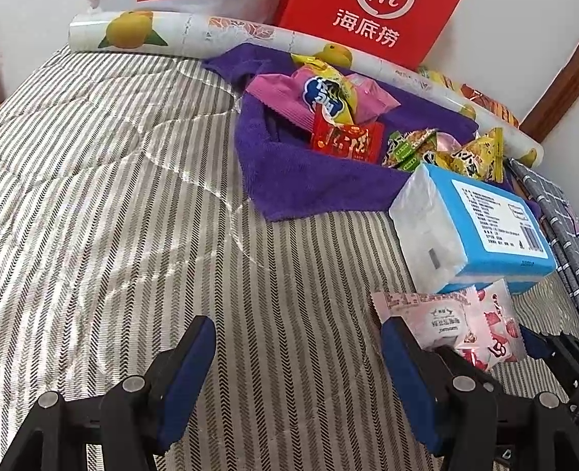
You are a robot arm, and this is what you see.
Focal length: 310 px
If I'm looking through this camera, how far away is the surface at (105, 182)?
Depth: 18.2 centimeters.
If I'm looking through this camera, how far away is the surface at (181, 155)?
Depth: 21.9 centimeters.
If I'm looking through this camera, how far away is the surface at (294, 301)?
Depth: 17.6 centimeters.
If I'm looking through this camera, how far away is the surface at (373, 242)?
Depth: 22.7 centimeters.
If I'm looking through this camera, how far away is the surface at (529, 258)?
Depth: 19.3 centimeters.
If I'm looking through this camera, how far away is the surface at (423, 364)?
Depth: 8.1 centimeters.
